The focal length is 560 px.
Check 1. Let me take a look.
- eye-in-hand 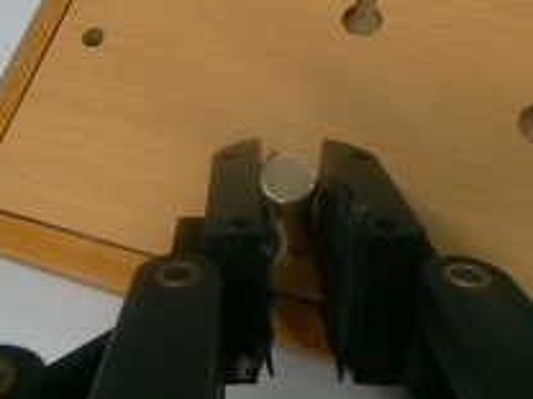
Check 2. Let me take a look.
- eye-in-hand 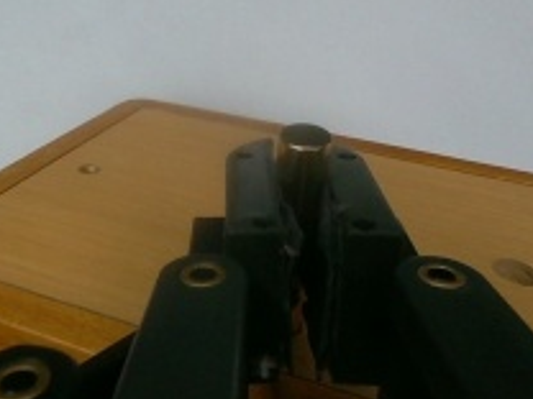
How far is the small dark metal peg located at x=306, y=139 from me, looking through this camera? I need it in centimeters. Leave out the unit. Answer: 9.9
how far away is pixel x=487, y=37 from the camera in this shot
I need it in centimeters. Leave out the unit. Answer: 26.8
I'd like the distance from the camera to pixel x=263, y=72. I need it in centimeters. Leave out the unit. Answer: 24.7
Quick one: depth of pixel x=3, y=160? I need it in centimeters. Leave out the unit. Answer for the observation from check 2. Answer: 21.4
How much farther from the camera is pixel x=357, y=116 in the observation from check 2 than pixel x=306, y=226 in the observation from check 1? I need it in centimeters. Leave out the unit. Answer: 14.0
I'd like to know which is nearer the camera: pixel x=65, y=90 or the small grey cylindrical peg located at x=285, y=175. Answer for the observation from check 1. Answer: small grey cylindrical peg located at x=285, y=175
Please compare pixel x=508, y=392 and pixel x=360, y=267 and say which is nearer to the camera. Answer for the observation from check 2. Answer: pixel x=508, y=392
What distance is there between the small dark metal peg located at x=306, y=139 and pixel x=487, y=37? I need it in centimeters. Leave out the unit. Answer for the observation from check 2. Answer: 20.7
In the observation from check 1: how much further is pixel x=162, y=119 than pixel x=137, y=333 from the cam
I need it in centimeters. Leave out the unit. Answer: 7.7
